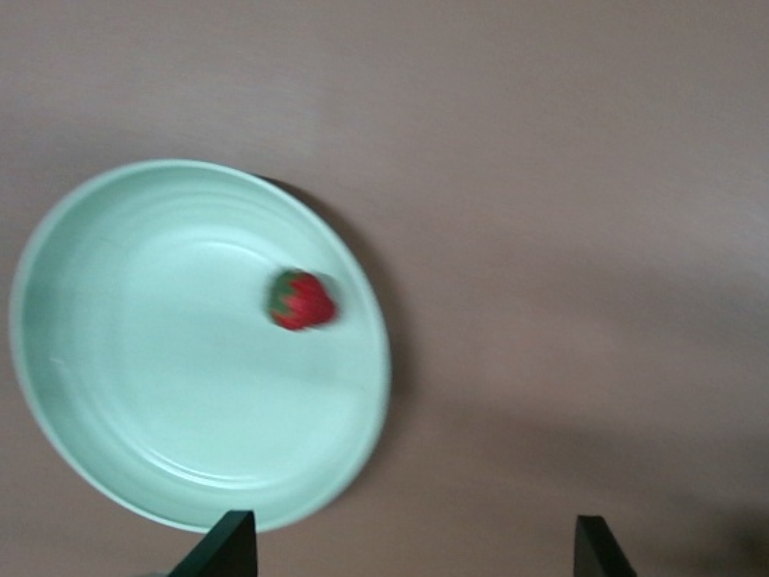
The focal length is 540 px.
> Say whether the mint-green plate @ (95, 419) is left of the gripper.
Yes.
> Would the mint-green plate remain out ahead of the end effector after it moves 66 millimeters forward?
Yes.
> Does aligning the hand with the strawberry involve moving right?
No.
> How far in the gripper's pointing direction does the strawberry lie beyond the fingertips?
Depth-wise, along the approach, the strawberry lies in front of the fingers by 102 millimeters.
